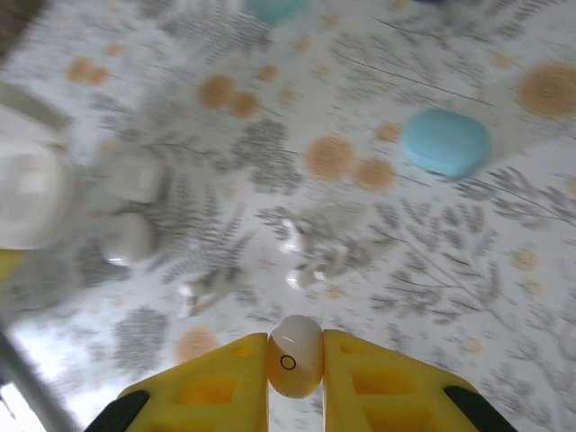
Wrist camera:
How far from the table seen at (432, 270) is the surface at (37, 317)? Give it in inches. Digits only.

14.7

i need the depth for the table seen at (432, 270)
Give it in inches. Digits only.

9.8

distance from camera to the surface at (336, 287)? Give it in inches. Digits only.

10.5

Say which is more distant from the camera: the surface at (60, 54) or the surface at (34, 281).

surface at (60, 54)

